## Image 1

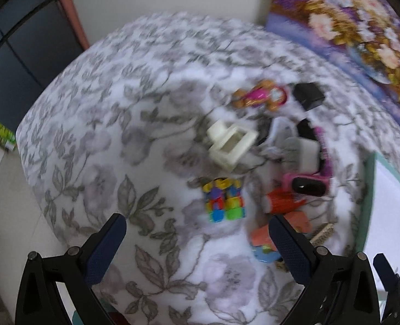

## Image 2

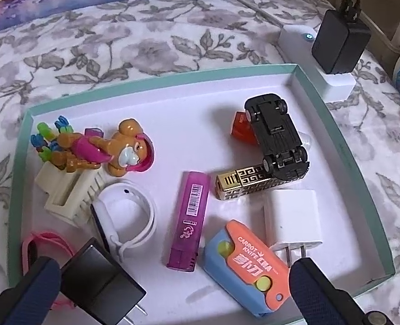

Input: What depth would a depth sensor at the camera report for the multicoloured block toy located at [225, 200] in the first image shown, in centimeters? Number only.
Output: 15.7
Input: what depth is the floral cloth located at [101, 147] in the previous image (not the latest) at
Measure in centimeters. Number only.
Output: 22.2
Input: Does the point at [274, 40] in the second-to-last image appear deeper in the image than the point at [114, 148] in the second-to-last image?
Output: yes
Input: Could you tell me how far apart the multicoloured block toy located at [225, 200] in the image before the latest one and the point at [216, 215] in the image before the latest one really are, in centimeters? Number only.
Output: 1.7
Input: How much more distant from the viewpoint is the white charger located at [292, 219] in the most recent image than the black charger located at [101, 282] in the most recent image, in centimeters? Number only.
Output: 3.8
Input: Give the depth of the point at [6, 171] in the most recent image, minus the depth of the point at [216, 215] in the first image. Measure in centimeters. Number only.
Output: 8.6
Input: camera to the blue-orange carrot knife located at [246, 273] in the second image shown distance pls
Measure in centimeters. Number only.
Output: 17.8
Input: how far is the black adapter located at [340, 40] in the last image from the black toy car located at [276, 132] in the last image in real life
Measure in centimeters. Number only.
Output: 13.2
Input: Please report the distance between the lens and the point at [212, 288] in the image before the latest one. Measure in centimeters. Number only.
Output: 14.7
